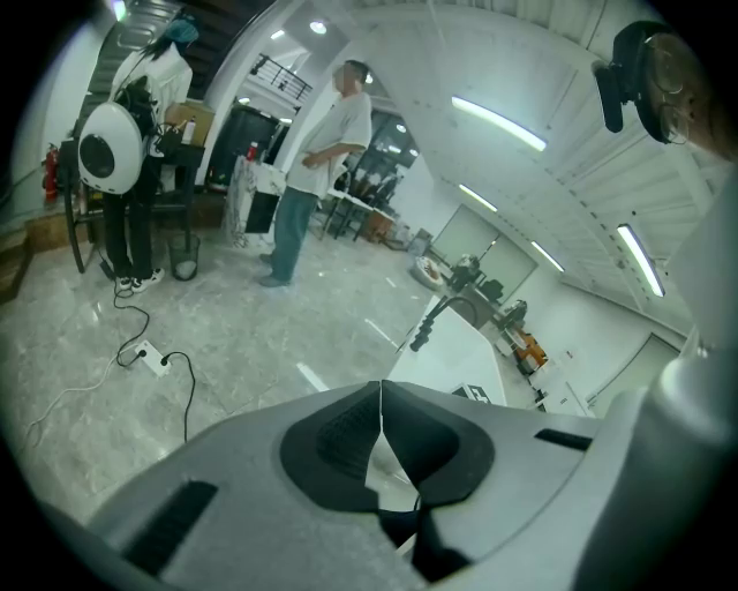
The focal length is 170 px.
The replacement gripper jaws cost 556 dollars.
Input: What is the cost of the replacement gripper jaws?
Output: 556 dollars
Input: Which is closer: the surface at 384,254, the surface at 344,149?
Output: surface at 344,149
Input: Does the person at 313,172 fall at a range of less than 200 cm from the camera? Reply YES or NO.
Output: YES
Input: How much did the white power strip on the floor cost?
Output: The photo can't show what the power strip cost.
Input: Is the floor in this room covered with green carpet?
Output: No, it's a shiny hard floor.
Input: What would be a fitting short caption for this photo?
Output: Gripper's fisheye view of a bright workspace
